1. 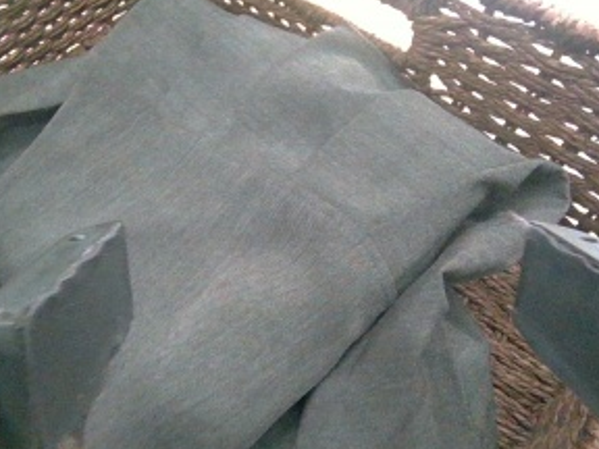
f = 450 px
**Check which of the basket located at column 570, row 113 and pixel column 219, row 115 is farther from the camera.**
Pixel column 219, row 115, I'd say.

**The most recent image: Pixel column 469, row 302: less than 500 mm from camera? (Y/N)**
Y

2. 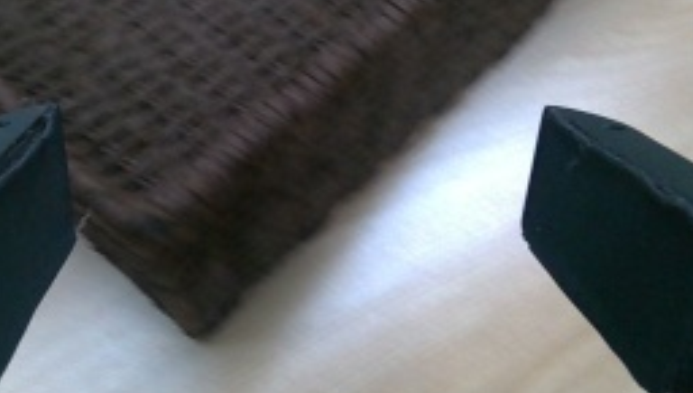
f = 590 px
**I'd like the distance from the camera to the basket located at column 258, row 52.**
It's roughly 272 mm from the lens.

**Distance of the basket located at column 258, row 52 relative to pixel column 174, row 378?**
They're about 148 mm apart.

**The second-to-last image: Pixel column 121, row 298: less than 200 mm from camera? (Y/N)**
Y

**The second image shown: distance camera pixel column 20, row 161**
About 78 mm.

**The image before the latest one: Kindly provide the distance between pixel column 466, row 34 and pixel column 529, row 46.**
27 mm

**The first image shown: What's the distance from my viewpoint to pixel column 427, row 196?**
170 mm or so.

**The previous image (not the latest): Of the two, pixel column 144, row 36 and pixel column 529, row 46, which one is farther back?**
It's pixel column 144, row 36.

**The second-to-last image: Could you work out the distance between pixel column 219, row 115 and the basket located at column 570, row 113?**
Around 158 mm, point to point.

